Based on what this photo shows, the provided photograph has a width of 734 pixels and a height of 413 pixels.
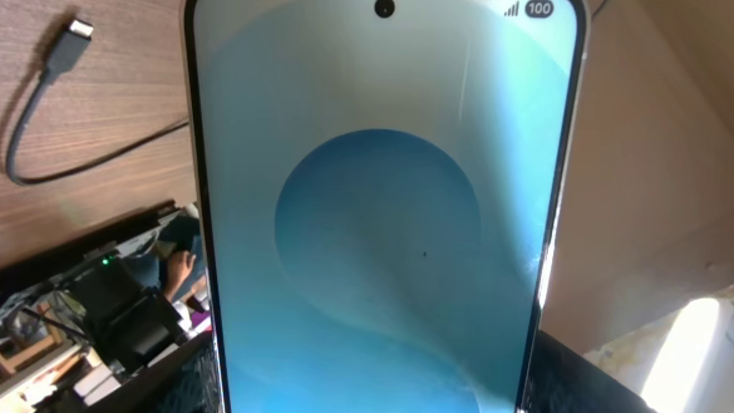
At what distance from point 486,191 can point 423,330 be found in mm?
33

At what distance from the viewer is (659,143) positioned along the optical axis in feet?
2.42

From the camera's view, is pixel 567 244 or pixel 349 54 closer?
pixel 349 54

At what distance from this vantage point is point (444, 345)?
0.287 feet

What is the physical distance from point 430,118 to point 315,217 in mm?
29

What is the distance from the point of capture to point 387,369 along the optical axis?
0.09m

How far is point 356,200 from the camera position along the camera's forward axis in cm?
7.9

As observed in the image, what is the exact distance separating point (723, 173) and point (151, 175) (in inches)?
36.78

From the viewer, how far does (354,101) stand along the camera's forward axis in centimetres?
7.3

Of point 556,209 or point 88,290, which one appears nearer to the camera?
point 556,209

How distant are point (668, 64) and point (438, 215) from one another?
845 mm

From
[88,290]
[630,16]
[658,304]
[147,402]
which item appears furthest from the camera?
[658,304]

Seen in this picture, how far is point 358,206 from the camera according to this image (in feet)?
0.26

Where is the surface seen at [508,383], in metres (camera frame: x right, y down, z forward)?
(0.032, 0.040, 0.090)

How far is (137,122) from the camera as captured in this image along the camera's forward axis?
32.0 cm

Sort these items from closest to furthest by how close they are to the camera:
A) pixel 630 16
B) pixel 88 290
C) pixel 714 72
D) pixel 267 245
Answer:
pixel 267 245 → pixel 88 290 → pixel 714 72 → pixel 630 16

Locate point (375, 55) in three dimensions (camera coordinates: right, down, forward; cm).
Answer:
(0.2, -2.6, 7.1)

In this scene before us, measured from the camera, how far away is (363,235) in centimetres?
8.1

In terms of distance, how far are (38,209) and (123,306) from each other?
179 mm

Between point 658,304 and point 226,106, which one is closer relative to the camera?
point 226,106

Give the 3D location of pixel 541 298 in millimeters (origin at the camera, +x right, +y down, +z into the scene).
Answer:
(36, 19, 84)

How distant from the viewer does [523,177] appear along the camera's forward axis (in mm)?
76

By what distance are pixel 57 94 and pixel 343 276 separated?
0.767 ft
